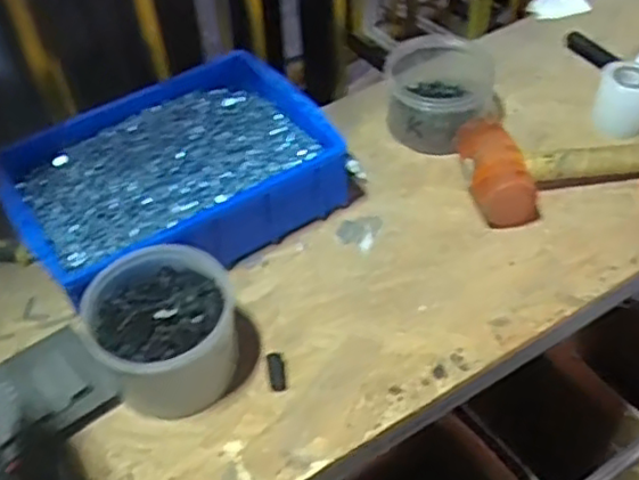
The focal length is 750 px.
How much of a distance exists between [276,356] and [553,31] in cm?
58.9

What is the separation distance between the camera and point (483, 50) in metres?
0.85

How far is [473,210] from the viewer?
0.74 metres

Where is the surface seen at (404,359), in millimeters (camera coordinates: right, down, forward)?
(73, 102, 644)

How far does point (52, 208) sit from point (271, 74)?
0.27 meters

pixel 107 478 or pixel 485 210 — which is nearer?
pixel 107 478

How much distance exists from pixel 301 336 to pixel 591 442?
52.8 centimetres

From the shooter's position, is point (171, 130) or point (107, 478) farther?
point (171, 130)

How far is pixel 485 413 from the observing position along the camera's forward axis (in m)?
0.98

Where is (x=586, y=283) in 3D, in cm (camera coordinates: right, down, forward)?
(24.4, 4.0, 68.7)

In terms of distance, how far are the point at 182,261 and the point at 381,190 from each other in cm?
24.1

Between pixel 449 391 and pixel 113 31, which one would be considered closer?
pixel 449 391

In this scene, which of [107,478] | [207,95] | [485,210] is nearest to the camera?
[107,478]

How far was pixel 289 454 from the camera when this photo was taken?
1.946 feet

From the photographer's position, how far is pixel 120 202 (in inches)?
27.46

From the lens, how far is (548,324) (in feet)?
2.17

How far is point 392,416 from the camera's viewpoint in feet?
2.00

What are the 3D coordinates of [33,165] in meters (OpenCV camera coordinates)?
(-0.280, -0.073, 0.732)

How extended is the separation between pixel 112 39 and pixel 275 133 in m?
0.30

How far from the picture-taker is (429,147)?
2.614 ft

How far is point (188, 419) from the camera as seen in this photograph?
61.3 centimetres

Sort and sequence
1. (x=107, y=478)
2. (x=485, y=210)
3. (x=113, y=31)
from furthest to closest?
(x=113, y=31) → (x=485, y=210) → (x=107, y=478)

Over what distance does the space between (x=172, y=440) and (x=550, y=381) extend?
595mm
